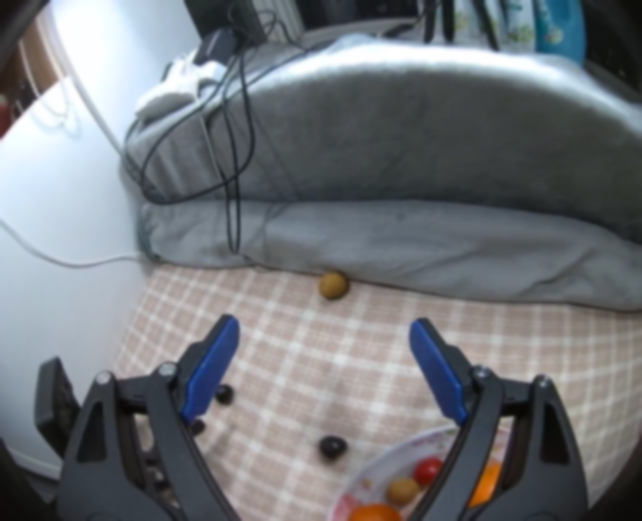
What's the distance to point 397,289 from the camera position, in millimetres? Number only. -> 247
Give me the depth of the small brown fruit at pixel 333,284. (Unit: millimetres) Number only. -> 247
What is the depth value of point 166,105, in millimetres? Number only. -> 239
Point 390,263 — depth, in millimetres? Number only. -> 222
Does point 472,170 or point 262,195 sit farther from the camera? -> point 262,195
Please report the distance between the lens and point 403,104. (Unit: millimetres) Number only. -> 148
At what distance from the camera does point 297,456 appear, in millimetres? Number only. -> 171
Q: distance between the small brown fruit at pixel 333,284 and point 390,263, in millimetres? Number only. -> 61
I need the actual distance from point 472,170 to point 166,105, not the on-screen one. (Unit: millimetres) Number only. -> 366
